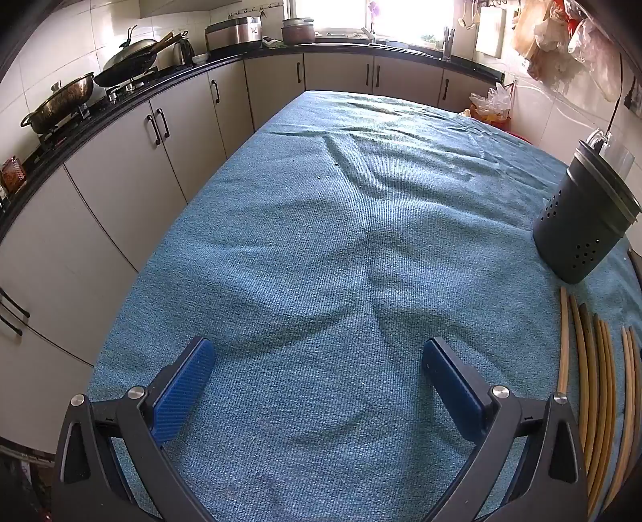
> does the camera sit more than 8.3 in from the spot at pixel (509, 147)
yep
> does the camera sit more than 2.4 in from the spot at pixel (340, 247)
yep
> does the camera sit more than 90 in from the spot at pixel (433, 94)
nope
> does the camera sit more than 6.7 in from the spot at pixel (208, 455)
nope
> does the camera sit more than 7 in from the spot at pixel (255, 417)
nope
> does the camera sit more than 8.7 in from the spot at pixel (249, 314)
nope
